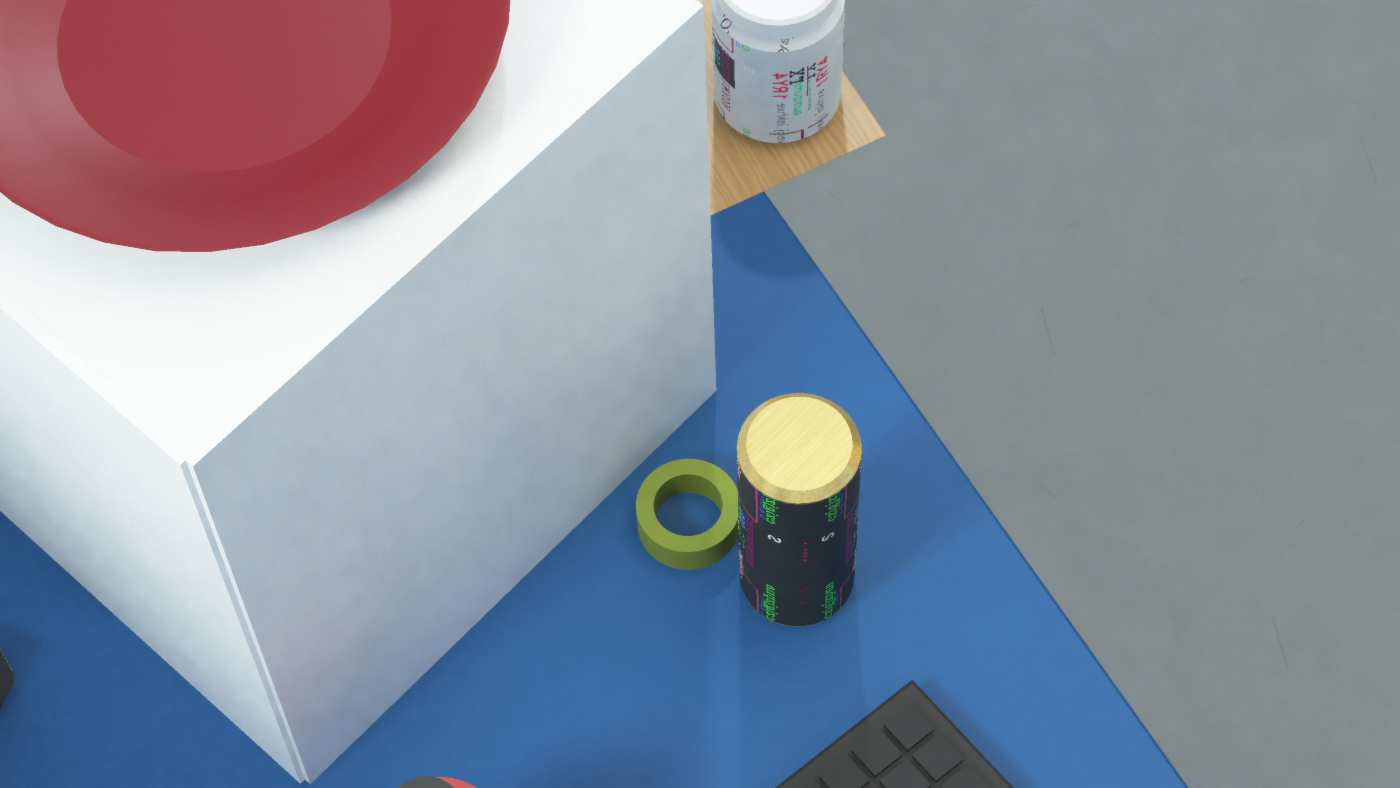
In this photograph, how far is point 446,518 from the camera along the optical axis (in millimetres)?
1273

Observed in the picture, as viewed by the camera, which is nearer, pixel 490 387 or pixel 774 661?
pixel 490 387

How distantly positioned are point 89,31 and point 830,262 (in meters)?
1.240

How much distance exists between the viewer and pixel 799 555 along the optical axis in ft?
4.267

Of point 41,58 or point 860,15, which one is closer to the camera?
point 41,58

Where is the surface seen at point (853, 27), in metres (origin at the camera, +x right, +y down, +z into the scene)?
(0.126, -0.301, 2.455)

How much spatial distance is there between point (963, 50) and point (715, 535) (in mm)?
1142

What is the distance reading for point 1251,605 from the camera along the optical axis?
2.198 metres

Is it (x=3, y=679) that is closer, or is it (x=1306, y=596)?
(x=3, y=679)

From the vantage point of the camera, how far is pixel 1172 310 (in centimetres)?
232.0

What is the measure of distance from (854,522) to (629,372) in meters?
0.121

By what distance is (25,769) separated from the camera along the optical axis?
52.97 inches

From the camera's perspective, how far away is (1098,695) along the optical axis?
1.352 meters

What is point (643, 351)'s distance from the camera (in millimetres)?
1330

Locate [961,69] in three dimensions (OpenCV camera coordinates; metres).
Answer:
(0.213, -0.264, 2.433)

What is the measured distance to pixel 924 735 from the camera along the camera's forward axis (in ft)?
4.350

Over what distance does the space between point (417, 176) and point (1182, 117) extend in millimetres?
1381

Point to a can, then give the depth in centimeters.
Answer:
(798, 508), 126.0 centimeters
